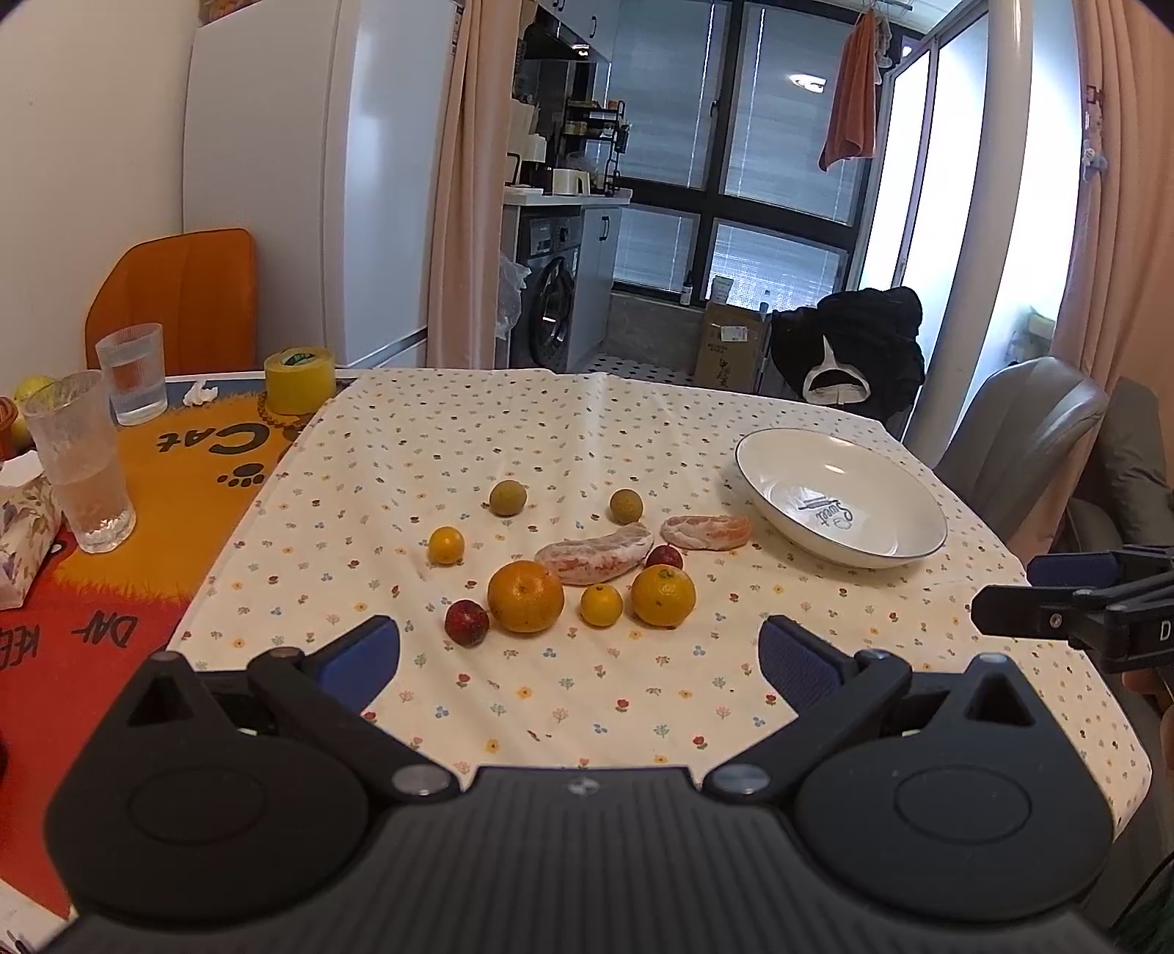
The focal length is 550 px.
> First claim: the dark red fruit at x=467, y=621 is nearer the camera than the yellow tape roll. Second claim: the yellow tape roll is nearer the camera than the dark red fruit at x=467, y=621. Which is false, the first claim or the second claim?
The second claim.
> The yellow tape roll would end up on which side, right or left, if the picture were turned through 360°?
Left.
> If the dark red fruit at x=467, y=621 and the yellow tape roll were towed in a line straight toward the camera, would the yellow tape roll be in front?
No.
